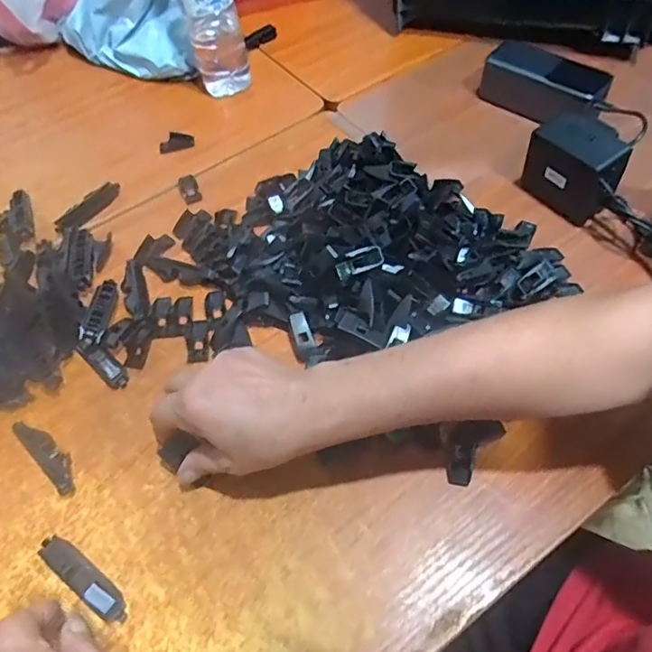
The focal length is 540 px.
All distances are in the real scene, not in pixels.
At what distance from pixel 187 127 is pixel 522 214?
0.402 m

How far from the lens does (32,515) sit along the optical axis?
1.360 feet

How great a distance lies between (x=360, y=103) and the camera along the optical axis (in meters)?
0.664

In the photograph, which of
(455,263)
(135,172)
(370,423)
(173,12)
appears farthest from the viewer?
(173,12)

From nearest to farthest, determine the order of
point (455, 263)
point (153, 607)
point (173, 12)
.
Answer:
point (153, 607)
point (455, 263)
point (173, 12)

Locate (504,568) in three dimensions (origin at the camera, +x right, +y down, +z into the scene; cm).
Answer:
(12.1, 16.4, 36.8)

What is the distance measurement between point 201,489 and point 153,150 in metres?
0.416

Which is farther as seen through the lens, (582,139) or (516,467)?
(582,139)

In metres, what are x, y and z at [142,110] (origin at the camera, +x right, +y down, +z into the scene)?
(-0.232, -0.271, 0.685)

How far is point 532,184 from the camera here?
1.794 feet

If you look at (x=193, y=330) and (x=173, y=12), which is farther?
(x=173, y=12)

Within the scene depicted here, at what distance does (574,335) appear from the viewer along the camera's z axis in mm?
312

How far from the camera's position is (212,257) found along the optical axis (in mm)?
534

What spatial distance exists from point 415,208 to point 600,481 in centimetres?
27.3

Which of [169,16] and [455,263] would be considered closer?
[455,263]

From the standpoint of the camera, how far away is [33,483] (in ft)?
1.409

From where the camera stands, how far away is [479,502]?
394mm

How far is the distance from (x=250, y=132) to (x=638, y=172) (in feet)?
1.410

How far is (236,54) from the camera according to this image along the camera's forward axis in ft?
2.238

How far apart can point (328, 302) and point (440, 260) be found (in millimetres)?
104

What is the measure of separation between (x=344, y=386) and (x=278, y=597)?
0.154 metres

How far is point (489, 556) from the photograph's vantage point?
0.373 metres

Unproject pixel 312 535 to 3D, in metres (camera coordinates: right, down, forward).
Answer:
(-0.010, 0.149, 0.388)
